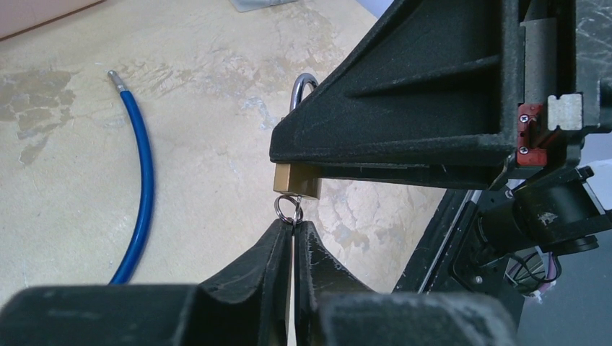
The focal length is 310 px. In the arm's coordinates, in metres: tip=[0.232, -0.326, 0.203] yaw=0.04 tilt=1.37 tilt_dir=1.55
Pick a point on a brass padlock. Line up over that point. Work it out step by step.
Brass padlock: pixel (296, 176)
Where the gripper would land: (294, 226)
Error right in the picture ≈ -0.008 m
Error up in the picture ≈ 0.010 m
Picture right, in the arm's axes = (cos(yaw), sin(yaw)) = (cos(0.04), sin(0.04)) = (0.999, 0.040)
Picture up, in the arm's axes = (-sin(yaw), cos(yaw)) = (-0.040, 0.999)
Move = error right × picture right + error up × picture up = -0.008 × (0.999, 0.040) + 0.010 × (-0.040, 0.999) = (-0.008, 0.010) m
Target = tip + move = (0.232, -0.326) + (-0.008, 0.010) = (0.224, -0.316) m
Distance to move = √((-0.008)² + 0.010²) = 0.013 m
Lined up to begin with (within 0.02 m)? 0.013 < 0.02, so yes
